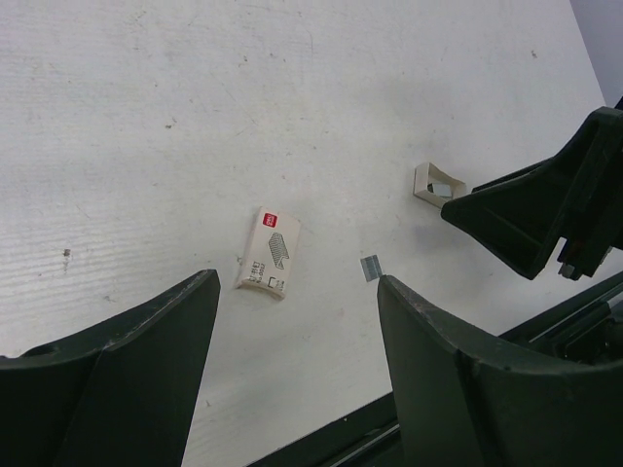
Could you work out the distance between the spot at pixel <376, 58> and the spot at pixel <221, 33> in mm? Roughly is fine. Leave out the unit.
150
Depth of the spot at pixel <249, 38> from the viewer in mm? Roughly is fine. Leave out the unit.
290
what's the real distance the spot at pixel <620, 92> to the spot at pixel <249, 38>
Answer in mm. Roughly is fine. Leave out the unit.
652
how far away is the spot at pixel <621, 352> from the spot at pixel <397, 124>
Answer in mm. Roughly is fine. Leave out the unit.
350
What's the distance to the spot at pixel <376, 58> from the camera position in mm? Roughly is fine. Leave out the unit.
357
does the camera sit more than 320 mm from the spot at pixel <621, 352>
True or false?
True
